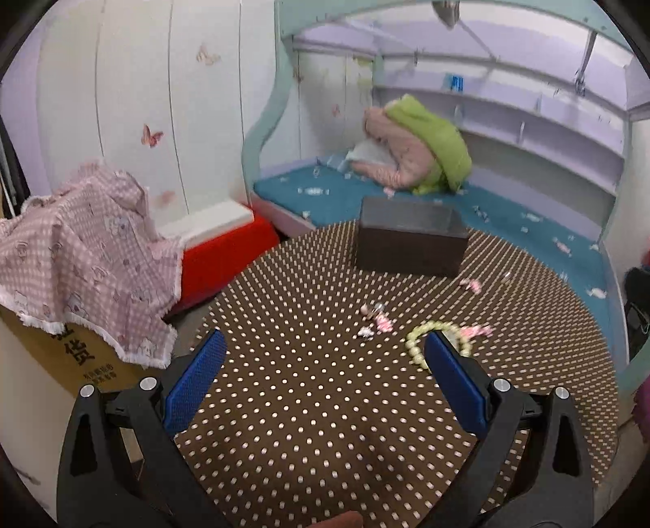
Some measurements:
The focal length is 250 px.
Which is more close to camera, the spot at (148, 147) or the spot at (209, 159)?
the spot at (148, 147)
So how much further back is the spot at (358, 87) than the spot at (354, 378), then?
53.2 inches
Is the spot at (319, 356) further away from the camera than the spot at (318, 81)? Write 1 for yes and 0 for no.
0
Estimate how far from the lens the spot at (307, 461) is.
5.7 inches
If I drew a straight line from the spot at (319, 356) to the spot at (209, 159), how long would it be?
52.1 inches
